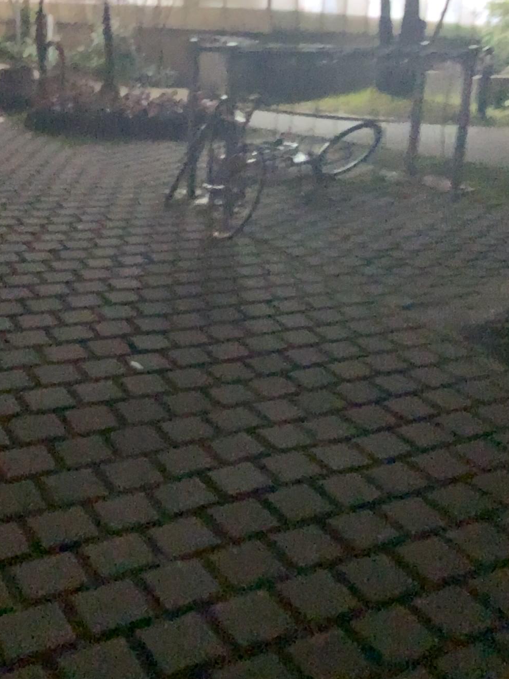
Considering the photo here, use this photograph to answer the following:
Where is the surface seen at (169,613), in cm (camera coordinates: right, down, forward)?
(-21, 68, 210)

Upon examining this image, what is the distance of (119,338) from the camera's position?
3769 mm

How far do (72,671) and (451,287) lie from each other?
10.9ft

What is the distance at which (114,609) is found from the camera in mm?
2101

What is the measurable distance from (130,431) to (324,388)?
868 millimetres

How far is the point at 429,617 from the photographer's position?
85.1 inches

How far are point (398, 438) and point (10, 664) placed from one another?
1.63 meters

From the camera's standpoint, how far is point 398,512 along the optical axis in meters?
2.61

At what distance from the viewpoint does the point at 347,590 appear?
7.34 feet

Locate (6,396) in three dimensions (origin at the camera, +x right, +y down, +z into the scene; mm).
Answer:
(-936, 214, 3138)

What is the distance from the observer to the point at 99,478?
2.70 metres

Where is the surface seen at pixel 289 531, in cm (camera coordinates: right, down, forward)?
(10, 57, 247)

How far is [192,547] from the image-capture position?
2372 mm

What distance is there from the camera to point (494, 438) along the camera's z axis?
122 inches

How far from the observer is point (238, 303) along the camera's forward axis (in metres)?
4.34

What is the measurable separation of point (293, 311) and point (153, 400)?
126cm
